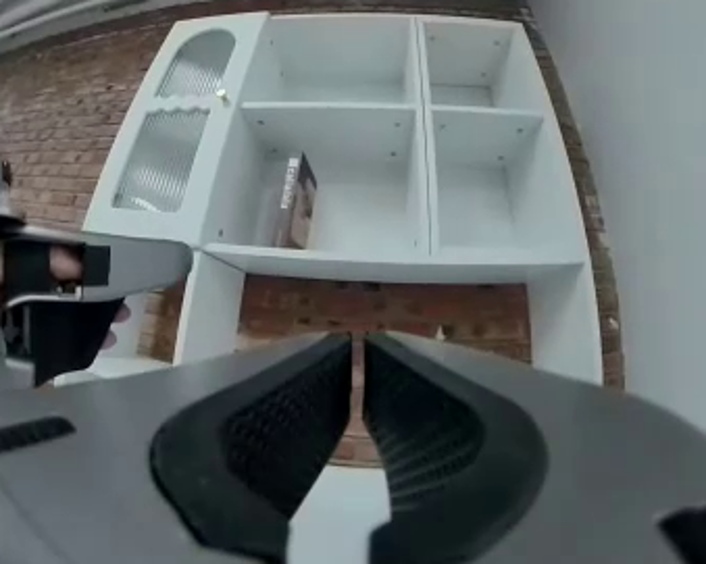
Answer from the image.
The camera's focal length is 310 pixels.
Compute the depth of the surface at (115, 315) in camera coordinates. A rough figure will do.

162mm

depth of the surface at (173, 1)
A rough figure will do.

1066mm

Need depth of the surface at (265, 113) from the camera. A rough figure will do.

594mm

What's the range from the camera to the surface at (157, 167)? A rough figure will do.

561mm

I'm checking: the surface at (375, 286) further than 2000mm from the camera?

No

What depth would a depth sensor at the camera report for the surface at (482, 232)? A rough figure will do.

765mm

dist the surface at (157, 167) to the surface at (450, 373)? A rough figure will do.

691mm

